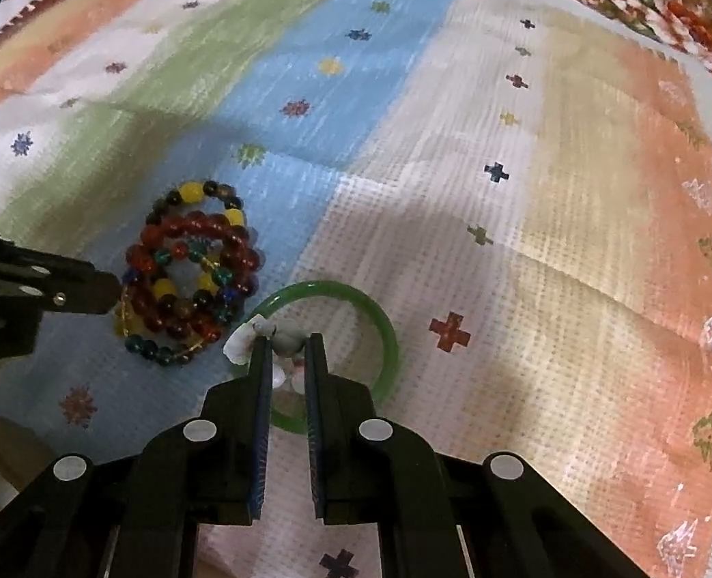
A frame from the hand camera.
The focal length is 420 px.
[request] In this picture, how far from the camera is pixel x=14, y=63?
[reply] 0.299 m
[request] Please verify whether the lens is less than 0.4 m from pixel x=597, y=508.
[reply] Yes
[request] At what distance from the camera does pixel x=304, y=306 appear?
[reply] 0.198 m
